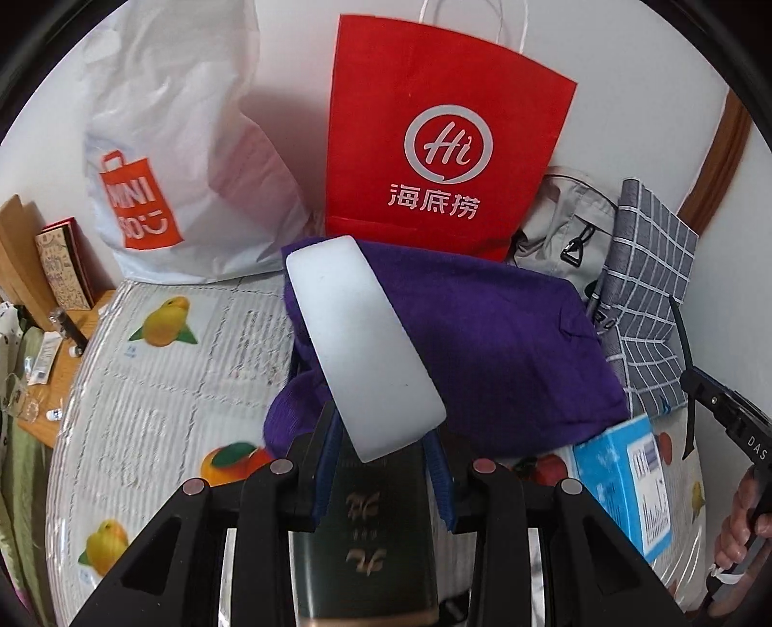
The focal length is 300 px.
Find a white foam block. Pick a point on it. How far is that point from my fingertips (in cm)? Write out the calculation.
Where the fingertips would meet: pixel (380, 412), depth ≈ 13.1 cm
White foam block: pixel (362, 347), depth ≈ 9.6 cm
Forward = object depth − fingertip depth = 9.6 − 13.1 = -3.5 cm
Right of the fingertips ≈ -0.6 cm
Down from the fingertips ≈ -3.1 cm
Straight-line distance = √(forward² + right² + down²) = √((-3.5)² + (-0.6)² + (-3.1)²) = 4.7 cm
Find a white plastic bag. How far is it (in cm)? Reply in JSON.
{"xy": [169, 169], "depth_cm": 14.9}
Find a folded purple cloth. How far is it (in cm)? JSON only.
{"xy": [491, 347], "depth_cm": 29.5}
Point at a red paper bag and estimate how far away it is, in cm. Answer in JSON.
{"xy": [444, 144], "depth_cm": 23.1}
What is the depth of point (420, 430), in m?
0.090
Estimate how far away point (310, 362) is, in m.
0.224
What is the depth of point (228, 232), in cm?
22.8
